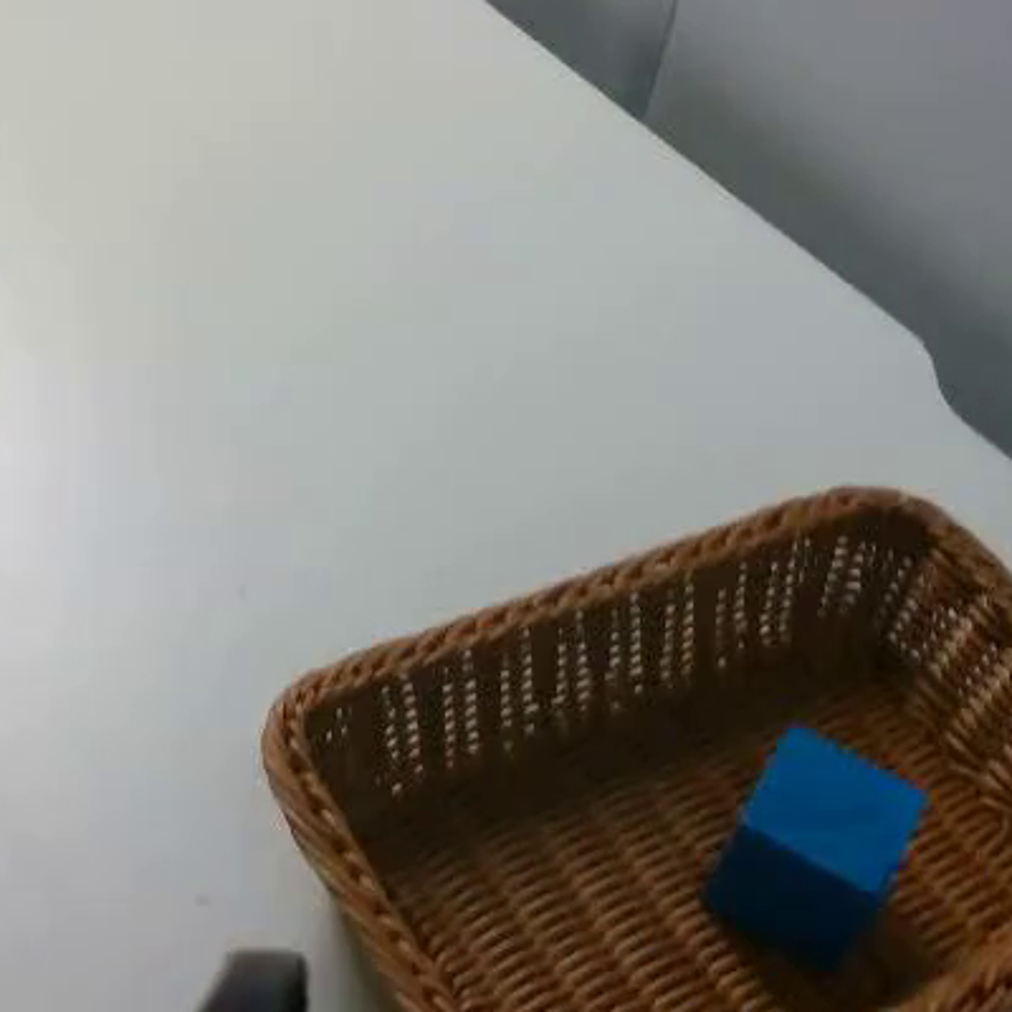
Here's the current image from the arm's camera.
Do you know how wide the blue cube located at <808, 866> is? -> Probably around 0.046 metres.
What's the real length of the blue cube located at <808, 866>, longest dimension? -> 0.065 metres.
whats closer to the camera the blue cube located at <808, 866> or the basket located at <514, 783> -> It's the blue cube.
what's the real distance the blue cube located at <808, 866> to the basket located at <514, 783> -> The distance is about 0.109 metres.
